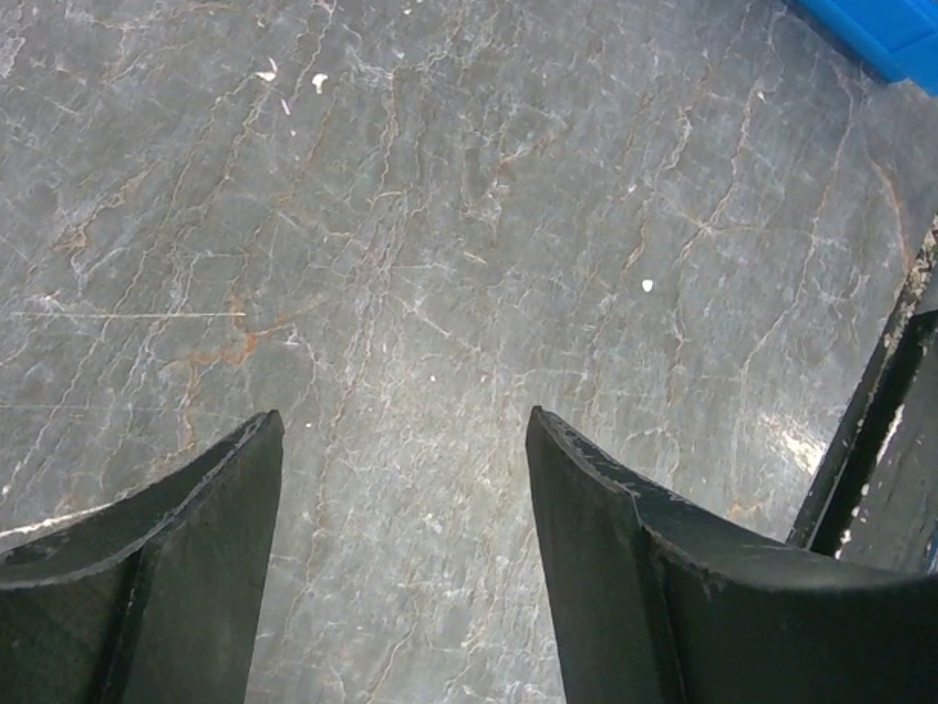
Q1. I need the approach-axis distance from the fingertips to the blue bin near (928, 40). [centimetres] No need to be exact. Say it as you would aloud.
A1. thirty-one centimetres

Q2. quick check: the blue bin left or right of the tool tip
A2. right

